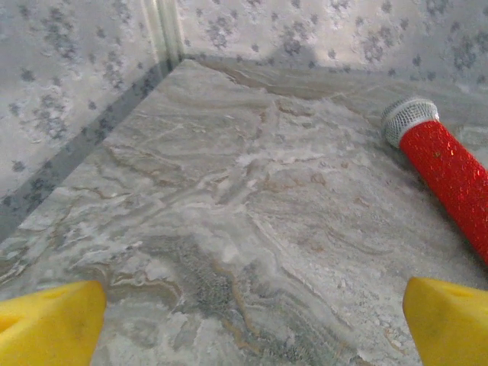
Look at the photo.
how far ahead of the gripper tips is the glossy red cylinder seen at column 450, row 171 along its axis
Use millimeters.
145 mm
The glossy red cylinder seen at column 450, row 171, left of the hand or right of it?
Right
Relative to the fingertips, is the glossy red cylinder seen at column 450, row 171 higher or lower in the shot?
Higher
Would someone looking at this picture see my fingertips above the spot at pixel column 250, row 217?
No
